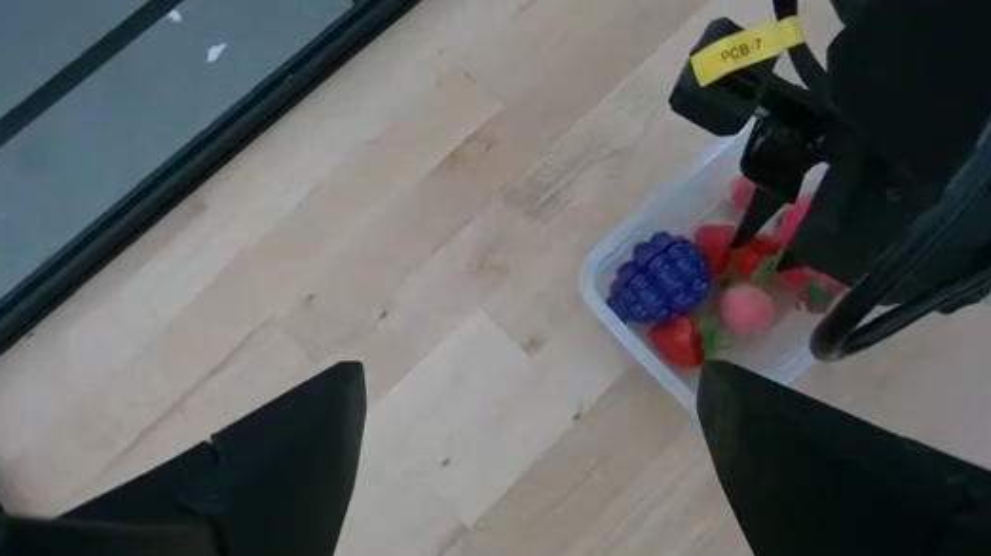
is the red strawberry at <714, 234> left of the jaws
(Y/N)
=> N
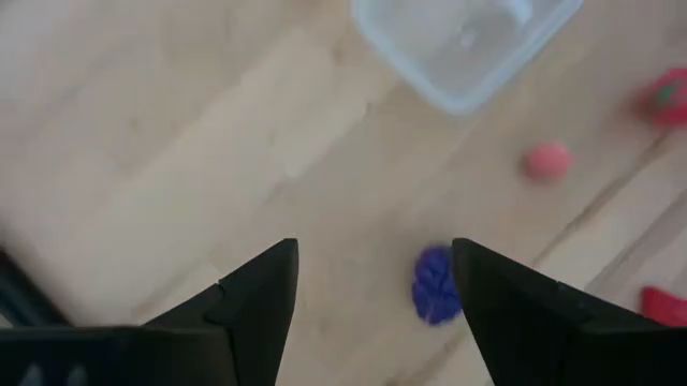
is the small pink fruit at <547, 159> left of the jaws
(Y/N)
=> N
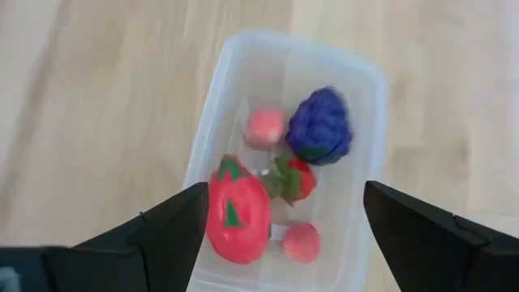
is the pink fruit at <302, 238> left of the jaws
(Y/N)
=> N
